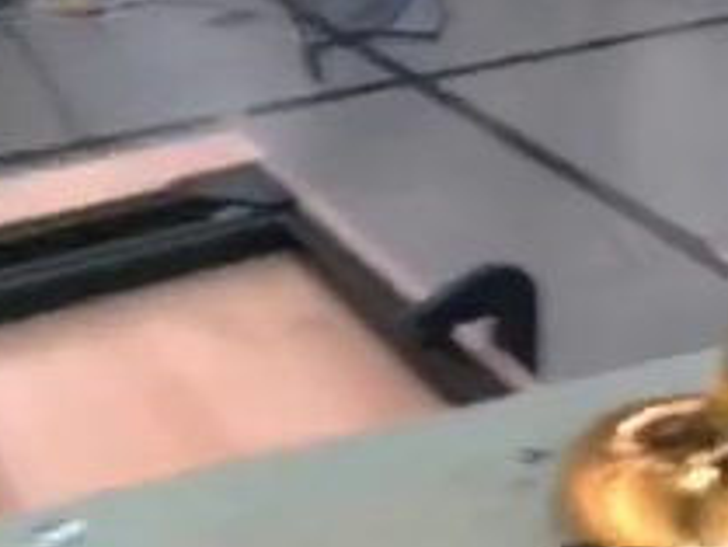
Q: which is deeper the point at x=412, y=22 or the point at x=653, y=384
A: The point at x=412, y=22
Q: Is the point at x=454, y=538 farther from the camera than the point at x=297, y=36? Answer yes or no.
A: No
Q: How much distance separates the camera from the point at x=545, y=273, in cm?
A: 244 cm
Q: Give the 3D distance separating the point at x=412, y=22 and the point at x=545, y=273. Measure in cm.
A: 167 cm
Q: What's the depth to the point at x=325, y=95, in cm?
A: 340 cm
